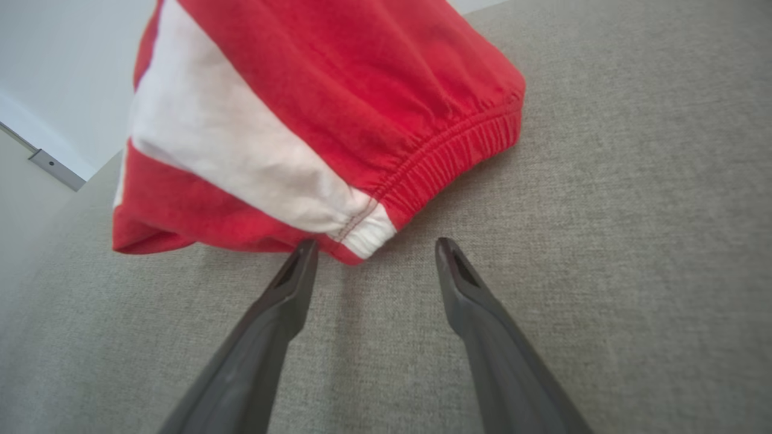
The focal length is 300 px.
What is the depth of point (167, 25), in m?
0.07
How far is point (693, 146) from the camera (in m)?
0.11
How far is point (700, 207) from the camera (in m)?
0.09
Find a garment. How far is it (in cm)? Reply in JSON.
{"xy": [320, 107], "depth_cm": 8.7}
